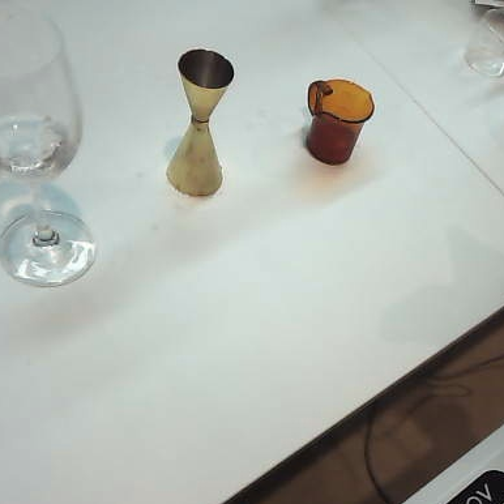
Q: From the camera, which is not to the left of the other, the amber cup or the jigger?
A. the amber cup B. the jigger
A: A
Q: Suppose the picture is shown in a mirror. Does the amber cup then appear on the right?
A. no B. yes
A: A
